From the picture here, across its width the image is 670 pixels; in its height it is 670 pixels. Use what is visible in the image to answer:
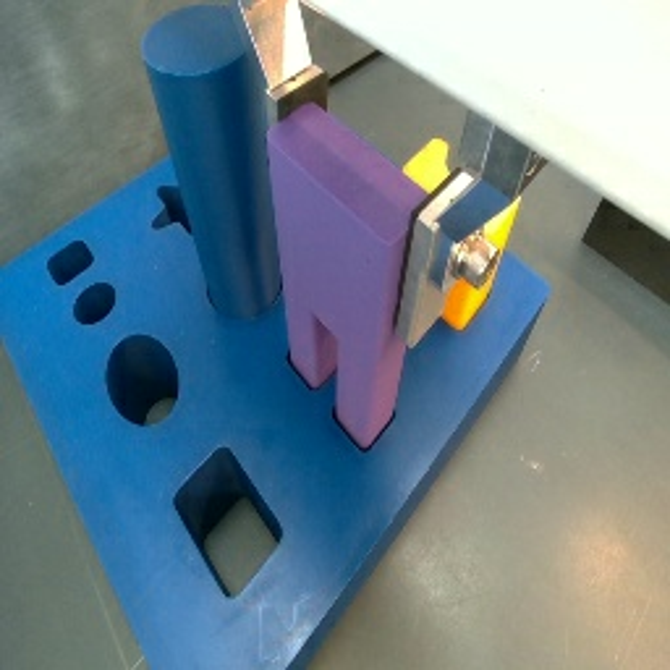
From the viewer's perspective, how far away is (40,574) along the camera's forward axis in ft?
0.680

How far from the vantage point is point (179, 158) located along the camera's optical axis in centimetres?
16.0

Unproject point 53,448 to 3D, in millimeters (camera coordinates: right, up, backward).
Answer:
(-124, -38, -184)

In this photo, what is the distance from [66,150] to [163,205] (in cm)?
10.5

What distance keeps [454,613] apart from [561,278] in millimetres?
196

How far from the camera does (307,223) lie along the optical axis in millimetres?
141

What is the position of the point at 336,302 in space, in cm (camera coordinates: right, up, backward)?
(0.3, 1.0, -14.9)

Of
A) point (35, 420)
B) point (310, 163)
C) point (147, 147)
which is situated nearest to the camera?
point (310, 163)

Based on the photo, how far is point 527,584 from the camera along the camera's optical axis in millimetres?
203

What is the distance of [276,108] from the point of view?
0.457 ft

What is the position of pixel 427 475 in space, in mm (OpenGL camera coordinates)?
(45, -46, -184)

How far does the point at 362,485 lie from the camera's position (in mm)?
176

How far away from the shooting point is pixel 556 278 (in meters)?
0.293

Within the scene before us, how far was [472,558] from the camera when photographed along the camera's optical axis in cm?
20.9

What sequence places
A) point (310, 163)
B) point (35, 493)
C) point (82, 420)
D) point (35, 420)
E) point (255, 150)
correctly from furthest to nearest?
point (35, 420), point (35, 493), point (82, 420), point (255, 150), point (310, 163)

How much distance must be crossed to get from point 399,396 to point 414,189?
0.090 m

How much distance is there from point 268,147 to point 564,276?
24.6cm

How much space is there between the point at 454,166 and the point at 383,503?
0.840 feet

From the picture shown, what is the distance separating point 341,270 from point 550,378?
0.603 feet

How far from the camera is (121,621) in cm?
19.7

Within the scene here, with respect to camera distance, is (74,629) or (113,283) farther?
(113,283)

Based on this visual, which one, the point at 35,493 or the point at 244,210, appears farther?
the point at 35,493

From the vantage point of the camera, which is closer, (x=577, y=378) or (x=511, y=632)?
(x=511, y=632)
